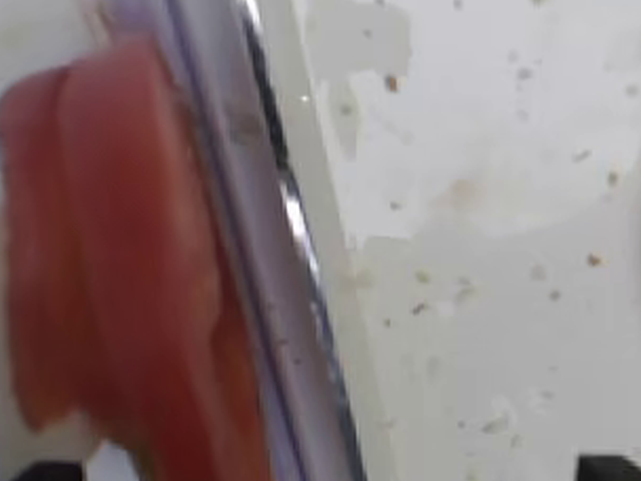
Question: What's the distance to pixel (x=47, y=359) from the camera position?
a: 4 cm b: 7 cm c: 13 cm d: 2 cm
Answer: c: 13 cm

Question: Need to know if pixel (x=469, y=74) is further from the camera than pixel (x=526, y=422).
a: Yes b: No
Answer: b: No

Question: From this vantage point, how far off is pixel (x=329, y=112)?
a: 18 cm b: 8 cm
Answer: a: 18 cm

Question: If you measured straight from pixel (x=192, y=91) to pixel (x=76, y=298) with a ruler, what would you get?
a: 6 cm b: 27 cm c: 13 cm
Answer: a: 6 cm

